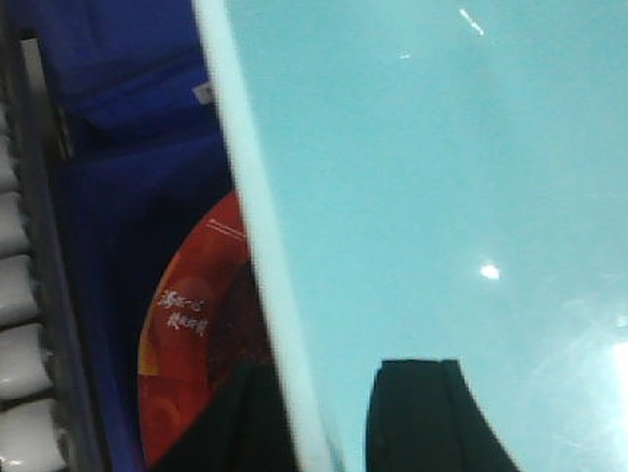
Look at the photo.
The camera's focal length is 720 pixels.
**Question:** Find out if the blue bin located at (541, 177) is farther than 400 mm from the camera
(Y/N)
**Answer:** N

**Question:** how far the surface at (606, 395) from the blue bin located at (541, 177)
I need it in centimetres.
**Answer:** About 6.3 cm

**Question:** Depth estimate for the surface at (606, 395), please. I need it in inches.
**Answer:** About 7.8 in

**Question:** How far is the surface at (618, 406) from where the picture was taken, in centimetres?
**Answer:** About 19.8 cm

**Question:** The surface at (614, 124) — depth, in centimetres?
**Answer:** About 21.6 cm

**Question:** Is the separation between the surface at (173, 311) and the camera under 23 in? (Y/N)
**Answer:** N

